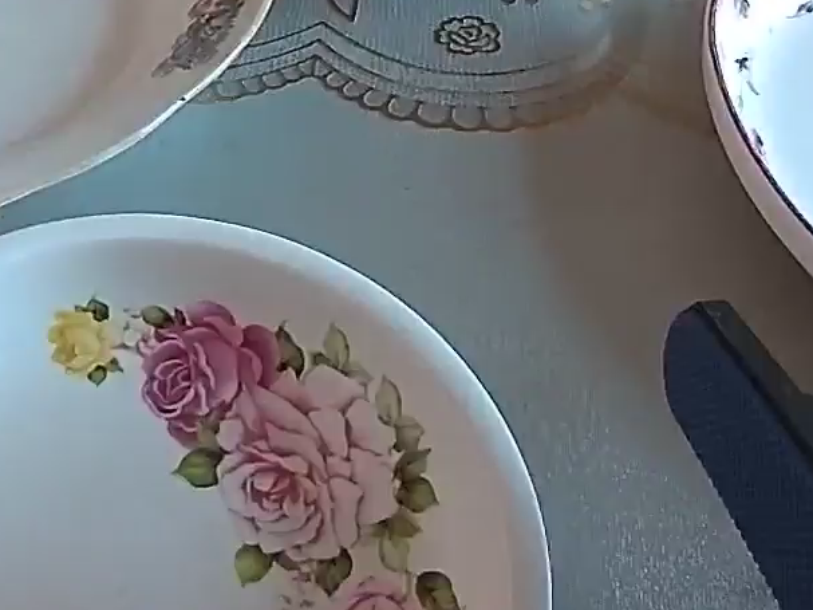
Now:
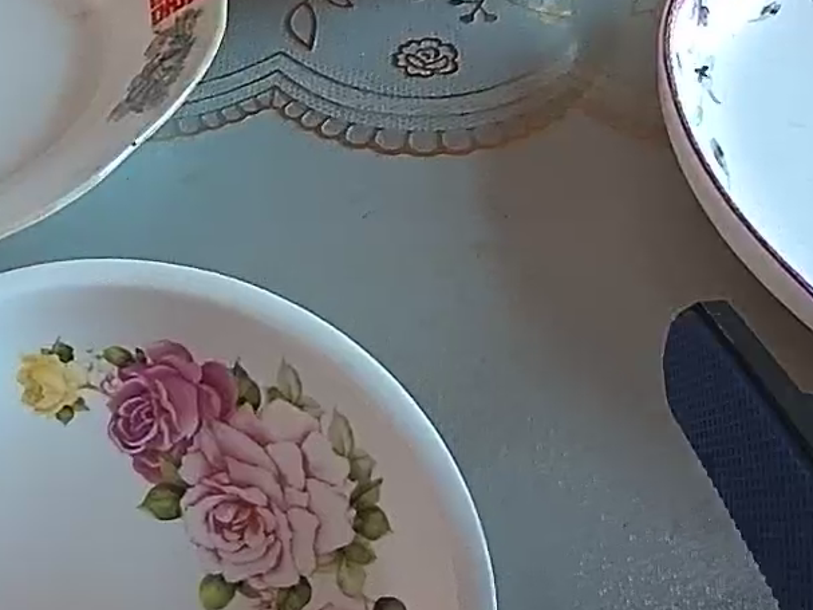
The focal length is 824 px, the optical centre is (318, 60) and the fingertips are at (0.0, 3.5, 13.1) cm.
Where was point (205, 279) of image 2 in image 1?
[252, 238]
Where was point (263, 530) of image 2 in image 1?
[303, 499]
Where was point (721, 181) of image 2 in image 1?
[766, 167]
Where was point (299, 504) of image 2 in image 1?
[341, 474]
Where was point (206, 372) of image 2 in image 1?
[248, 335]
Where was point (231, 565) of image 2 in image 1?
[268, 535]
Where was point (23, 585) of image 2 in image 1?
[45, 553]
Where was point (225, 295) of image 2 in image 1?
[273, 254]
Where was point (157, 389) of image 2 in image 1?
[195, 351]
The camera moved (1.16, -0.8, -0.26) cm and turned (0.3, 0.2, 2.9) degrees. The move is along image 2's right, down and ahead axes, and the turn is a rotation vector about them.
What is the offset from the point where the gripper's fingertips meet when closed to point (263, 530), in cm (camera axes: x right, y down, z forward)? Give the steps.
In image 1: (303, 499)
Lens distortion: too large to triangulate
Depth: about 14.2 cm
Right of the camera: about -1.1 cm
Down from the camera: about 9.2 cm
Offset = (right, down, depth) - fingertips = (-1.1, 9.2, 14.2) - (0.0, 3.5, 13.1) = (-1.1, 5.7, 1.1) cm
Would closing now pinch that exact spot? no
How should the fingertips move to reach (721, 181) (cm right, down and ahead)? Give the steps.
In image 1: (766, 167)
Lens distortion: too large to triangulate
Depth: about 17.7 cm
Right of the camera: about 9.5 cm
Down from the camera: about 2.9 cm
Offset = (right, down, depth) - fingertips = (9.5, 2.9, 17.7) - (0.0, 3.5, 13.1) = (9.5, -0.6, 4.6) cm
Would closing now pinch that exact spot? no
